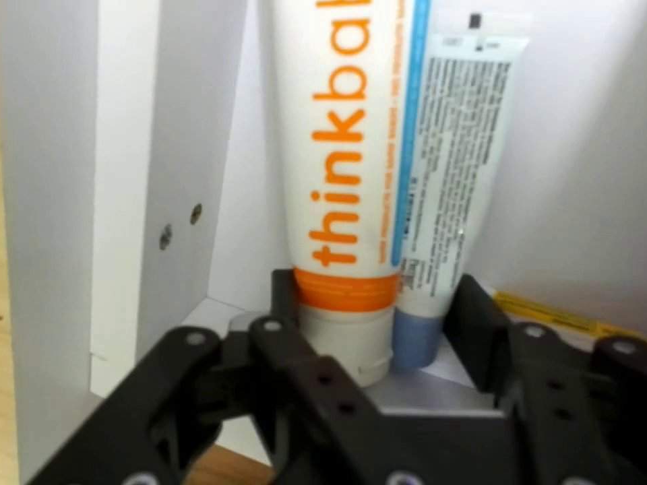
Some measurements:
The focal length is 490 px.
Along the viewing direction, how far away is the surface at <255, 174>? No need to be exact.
0.17 m
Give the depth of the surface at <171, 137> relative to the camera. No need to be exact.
0.13 m
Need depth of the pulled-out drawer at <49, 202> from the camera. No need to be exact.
0.11 m
